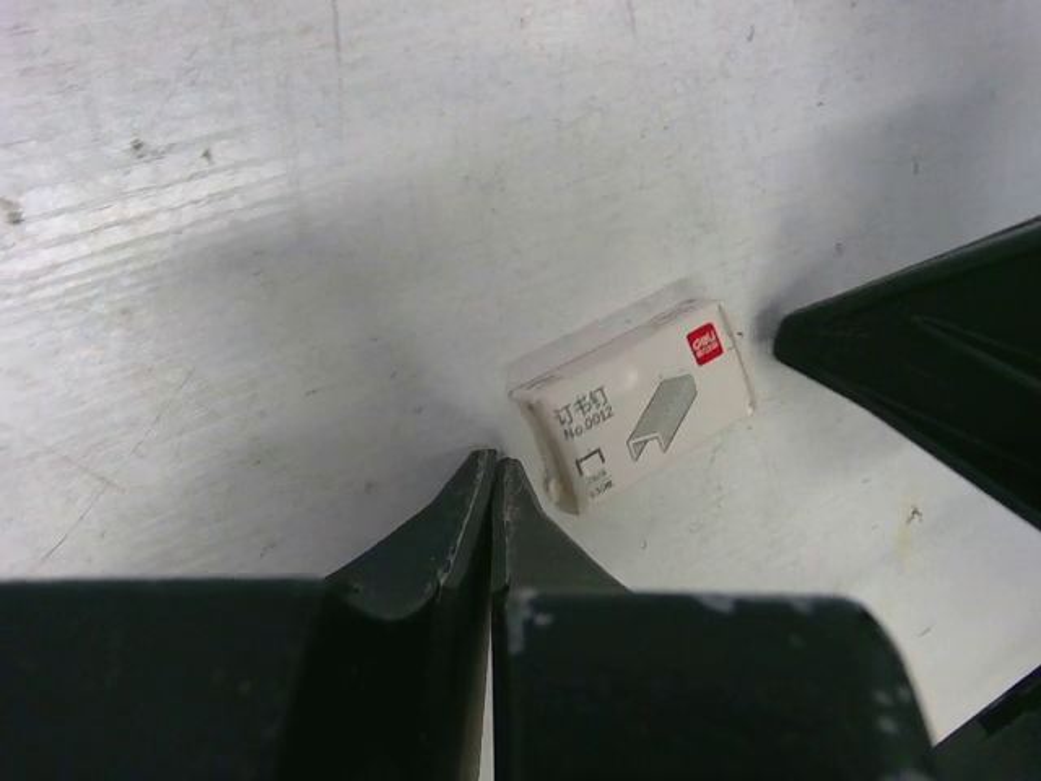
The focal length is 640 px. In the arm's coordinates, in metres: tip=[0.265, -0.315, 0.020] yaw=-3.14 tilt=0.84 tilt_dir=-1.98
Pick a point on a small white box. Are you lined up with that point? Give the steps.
Small white box: at (641, 397)
Where the gripper would land if lowered straight down: (488, 466)
Gap right in the image ≈ 0.030 m
Gap up in the image ≈ 0.018 m
Image right, in the arm's axes = (cos(yaw), sin(yaw)) = (cos(-3.14), sin(-3.14)) = (-1.000, -0.002)
Image up, in the arm's axes = (-sin(yaw), cos(yaw)) = (0.002, -1.000)
Move = gap right × image right + gap up × image up = 0.030 × (-1.000, -0.002) + 0.018 × (0.002, -1.000) = (-0.030, -0.018) m
Target = tip + move = (0.265, -0.315) + (-0.030, -0.018) = (0.235, -0.333) m
Distance to move = √((-0.030)² + (-0.018)²) = 0.035 m
Lined up (within 0.02 m)? 0.035 ≥ 0.02, so no
